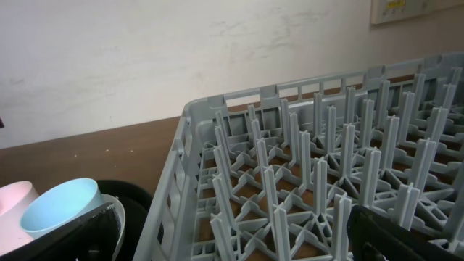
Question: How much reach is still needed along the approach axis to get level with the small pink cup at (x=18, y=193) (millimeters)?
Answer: Something like 165 mm.

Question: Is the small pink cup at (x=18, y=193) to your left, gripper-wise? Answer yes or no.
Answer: yes

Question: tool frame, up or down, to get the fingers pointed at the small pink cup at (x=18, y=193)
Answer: It's down in the gripper's frame.

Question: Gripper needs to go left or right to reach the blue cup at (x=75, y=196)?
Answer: Left, I think.

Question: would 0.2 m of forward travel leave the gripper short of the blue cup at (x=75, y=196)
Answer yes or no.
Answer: no

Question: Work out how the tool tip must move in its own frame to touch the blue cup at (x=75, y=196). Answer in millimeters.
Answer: It's 191 mm to the left, 123 mm down and 153 mm forward in the gripper's frame.

